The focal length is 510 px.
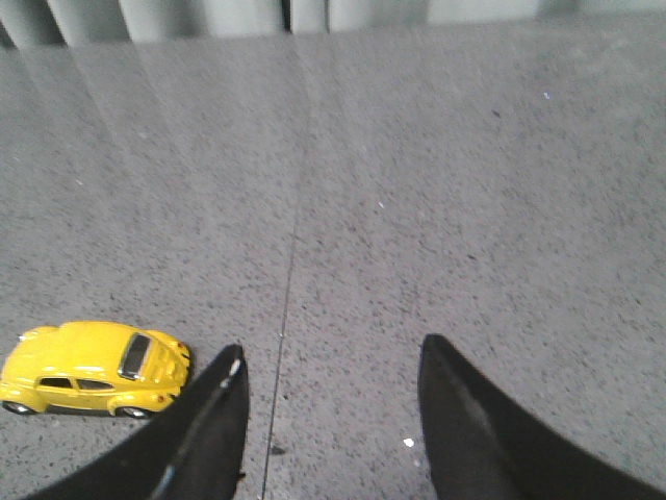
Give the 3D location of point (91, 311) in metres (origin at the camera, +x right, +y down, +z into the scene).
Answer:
(-0.158, 0.049, 0.341)

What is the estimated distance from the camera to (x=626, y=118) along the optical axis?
434mm

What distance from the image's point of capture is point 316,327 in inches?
12.48

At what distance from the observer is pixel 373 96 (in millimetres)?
491

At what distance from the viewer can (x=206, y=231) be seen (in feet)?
1.257

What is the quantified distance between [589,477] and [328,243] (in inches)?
11.99

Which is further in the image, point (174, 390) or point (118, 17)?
point (118, 17)

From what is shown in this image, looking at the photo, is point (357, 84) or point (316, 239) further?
point (357, 84)

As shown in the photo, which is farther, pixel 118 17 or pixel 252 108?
pixel 118 17

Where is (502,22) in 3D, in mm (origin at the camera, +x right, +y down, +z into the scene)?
(191, -238, 573)

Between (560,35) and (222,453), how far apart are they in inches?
22.85

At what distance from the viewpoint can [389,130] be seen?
45.1cm

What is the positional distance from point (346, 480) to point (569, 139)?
321mm

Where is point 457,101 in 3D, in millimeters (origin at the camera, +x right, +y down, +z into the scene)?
(117, -125, 474)

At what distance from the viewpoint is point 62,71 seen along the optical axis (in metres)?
0.578

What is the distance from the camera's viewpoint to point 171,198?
1.355 ft

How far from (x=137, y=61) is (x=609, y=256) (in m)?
0.510

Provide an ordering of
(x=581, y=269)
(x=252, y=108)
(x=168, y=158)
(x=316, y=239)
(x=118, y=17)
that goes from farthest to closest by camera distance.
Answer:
(x=118, y=17)
(x=252, y=108)
(x=168, y=158)
(x=316, y=239)
(x=581, y=269)

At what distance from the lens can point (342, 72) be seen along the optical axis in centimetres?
52.7

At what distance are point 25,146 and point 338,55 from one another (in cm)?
32.1

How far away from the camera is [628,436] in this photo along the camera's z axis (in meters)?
0.258

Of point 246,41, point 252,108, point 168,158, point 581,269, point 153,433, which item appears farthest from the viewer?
point 246,41

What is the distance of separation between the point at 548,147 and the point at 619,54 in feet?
0.568
